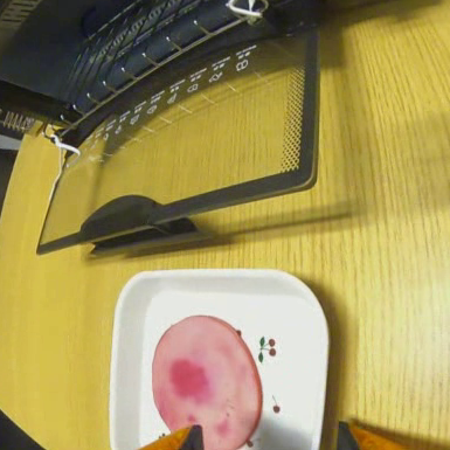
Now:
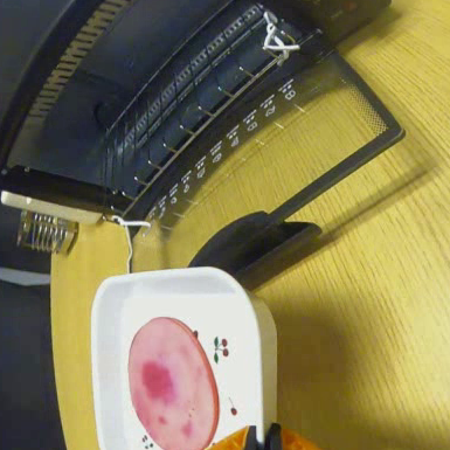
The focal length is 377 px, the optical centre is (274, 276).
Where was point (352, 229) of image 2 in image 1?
[250, 241]
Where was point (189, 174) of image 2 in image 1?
[142, 106]
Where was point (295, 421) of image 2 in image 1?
hidden
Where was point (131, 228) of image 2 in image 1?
[64, 151]
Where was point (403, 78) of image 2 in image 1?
[390, 77]
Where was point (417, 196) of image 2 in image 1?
[318, 227]
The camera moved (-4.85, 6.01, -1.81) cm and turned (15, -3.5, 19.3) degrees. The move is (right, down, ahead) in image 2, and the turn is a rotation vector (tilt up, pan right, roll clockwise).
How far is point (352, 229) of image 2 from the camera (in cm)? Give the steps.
Same point in image 1: (250, 241)
Lens distortion: too large to triangulate
Depth ~ 21.1 cm
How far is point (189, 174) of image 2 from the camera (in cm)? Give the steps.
Same point in image 1: (142, 106)
Lens distortion: too large to triangulate
Depth ~ 28.3 cm
